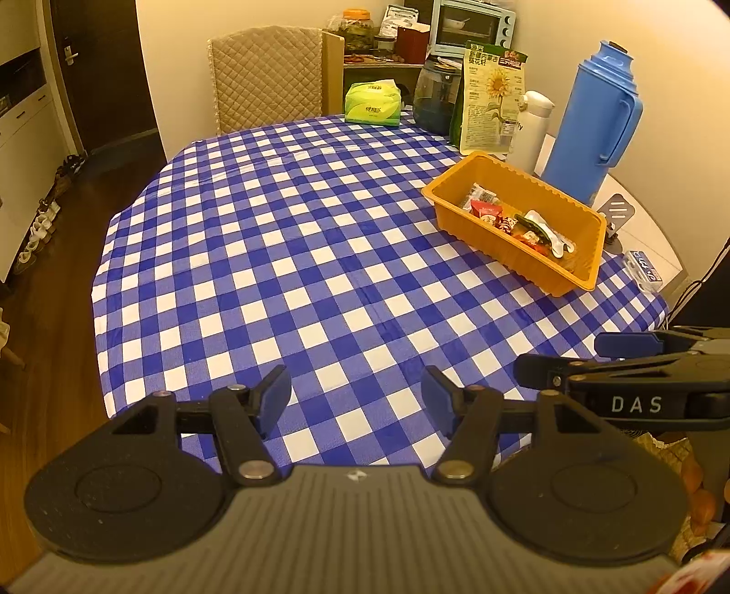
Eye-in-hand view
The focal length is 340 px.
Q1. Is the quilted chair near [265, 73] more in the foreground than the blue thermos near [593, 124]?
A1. nope

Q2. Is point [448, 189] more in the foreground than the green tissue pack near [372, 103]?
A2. yep

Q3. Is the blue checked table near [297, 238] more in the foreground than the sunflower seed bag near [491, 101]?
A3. yep

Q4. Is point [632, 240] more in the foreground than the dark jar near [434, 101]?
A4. yep

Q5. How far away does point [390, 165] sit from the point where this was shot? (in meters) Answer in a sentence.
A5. The z-distance from the camera to point [390, 165] is 0.634m.

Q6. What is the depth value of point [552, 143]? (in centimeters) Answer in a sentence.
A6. From the viewpoint of this photo, point [552, 143] is 82.5cm away.

